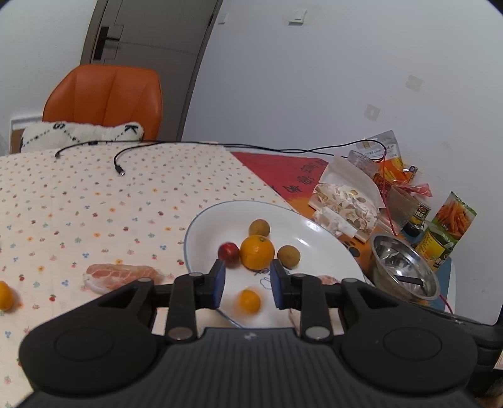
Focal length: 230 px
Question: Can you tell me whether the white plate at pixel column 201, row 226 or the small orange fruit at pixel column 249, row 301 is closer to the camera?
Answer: The small orange fruit.

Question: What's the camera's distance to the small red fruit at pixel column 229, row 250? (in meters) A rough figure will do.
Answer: 0.24 m.

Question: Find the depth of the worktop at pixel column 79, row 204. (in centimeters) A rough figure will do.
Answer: 25 cm.

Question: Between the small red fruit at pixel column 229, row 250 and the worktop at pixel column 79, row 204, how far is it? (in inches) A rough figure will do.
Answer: 8 in.

